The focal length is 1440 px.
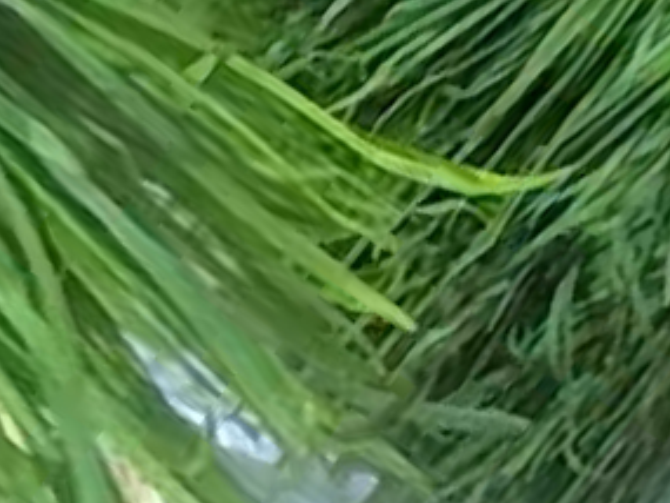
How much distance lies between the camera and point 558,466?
913mm

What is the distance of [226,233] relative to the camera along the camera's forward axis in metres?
0.975

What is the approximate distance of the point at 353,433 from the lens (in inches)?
37.71

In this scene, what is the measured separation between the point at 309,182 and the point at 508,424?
0.673 ft

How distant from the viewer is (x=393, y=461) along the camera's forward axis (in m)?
0.951

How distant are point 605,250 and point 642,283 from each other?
0.109ft

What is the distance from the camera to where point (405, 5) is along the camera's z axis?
959mm

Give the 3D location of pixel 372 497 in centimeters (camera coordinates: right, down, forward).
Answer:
(2.5, 16.3, 95.1)

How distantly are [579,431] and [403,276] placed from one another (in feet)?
0.489

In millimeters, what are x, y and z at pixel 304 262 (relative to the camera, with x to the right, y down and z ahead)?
(-20, 7, 960)

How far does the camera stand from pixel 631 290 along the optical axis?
2.941 ft

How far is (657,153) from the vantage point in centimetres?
93.8

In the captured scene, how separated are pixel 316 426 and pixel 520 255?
180 millimetres

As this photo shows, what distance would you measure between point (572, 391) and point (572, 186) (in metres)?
0.131

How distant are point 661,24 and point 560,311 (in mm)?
202

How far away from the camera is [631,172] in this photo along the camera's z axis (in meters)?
0.934

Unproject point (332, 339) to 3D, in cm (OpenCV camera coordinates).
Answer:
(-0.2, 5.9, 96.2)

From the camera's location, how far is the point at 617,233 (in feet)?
2.990
